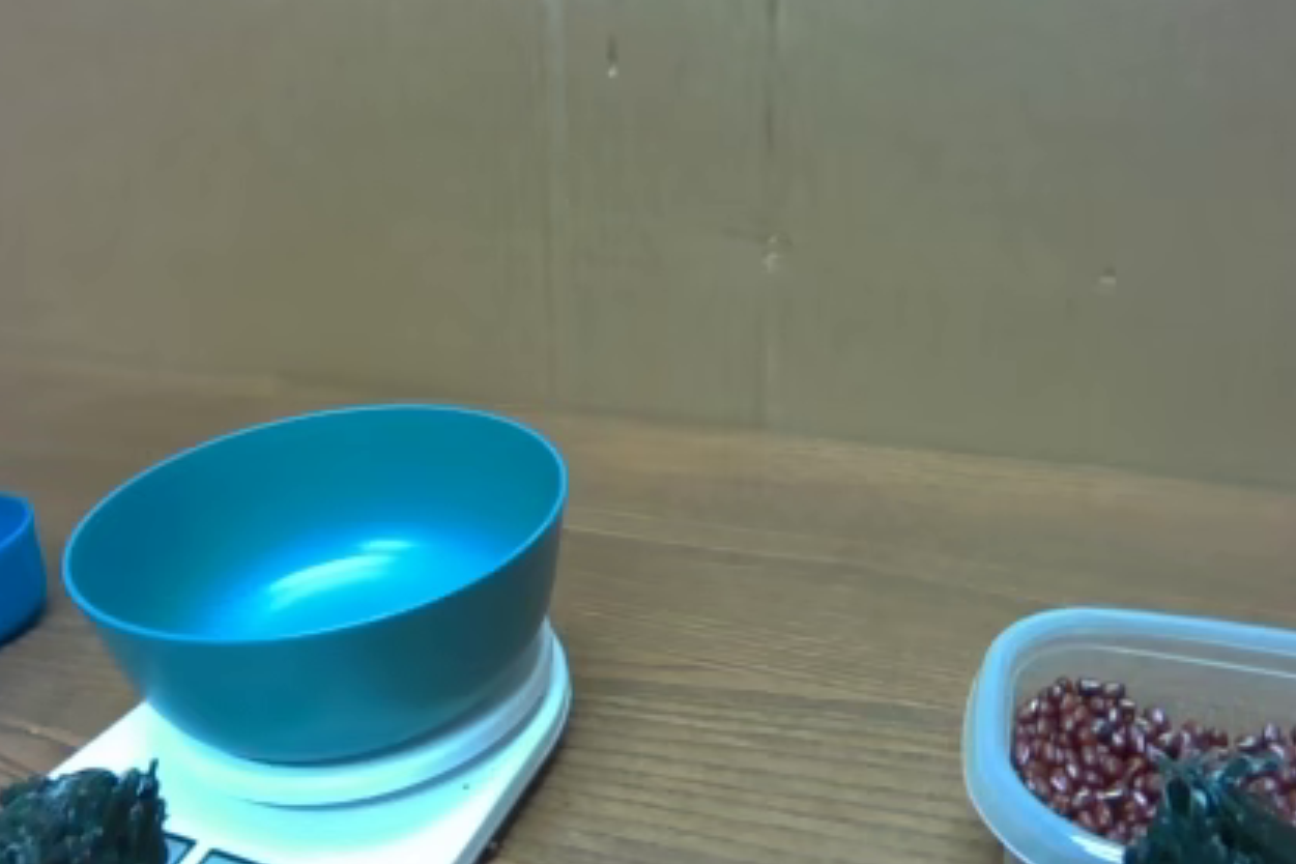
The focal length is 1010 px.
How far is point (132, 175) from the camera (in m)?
0.765
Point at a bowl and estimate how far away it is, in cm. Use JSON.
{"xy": [306, 573], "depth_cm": 41.9}
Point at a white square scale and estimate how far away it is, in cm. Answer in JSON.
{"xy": [318, 853], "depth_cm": 31.1}
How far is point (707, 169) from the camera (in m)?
0.611
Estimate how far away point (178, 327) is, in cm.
80.4
